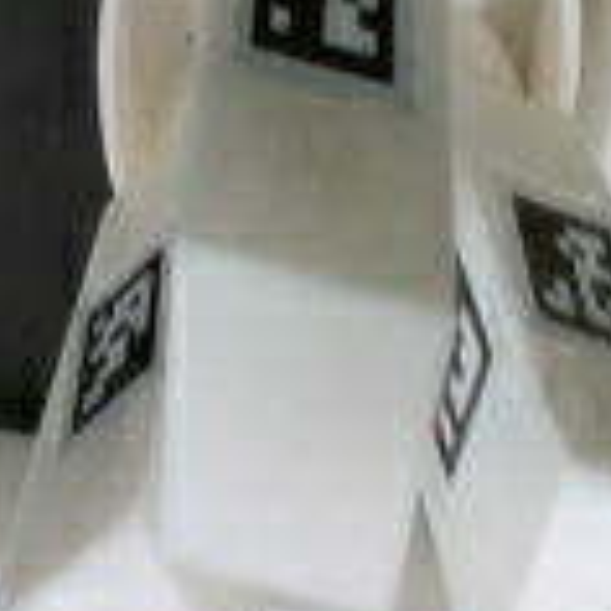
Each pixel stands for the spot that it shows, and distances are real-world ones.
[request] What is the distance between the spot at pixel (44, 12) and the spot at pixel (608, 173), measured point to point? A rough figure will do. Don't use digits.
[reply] thirteen centimetres
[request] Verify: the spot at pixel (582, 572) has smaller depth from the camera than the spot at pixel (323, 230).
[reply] no
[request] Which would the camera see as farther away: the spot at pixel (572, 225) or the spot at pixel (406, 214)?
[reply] the spot at pixel (572, 225)
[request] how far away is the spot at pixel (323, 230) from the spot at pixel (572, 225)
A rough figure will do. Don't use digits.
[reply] eight centimetres
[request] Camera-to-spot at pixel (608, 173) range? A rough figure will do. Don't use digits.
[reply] nineteen centimetres
